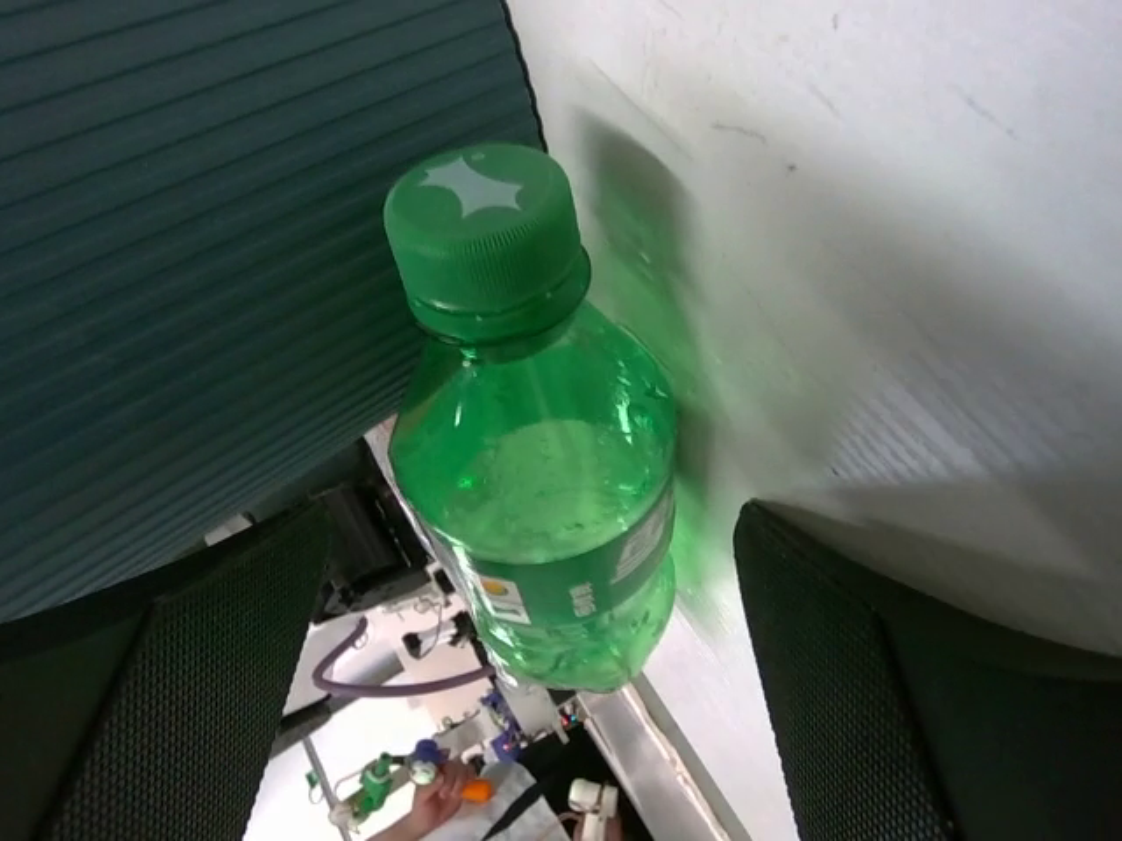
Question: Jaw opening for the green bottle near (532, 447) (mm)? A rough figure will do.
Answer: About 55 millimetres

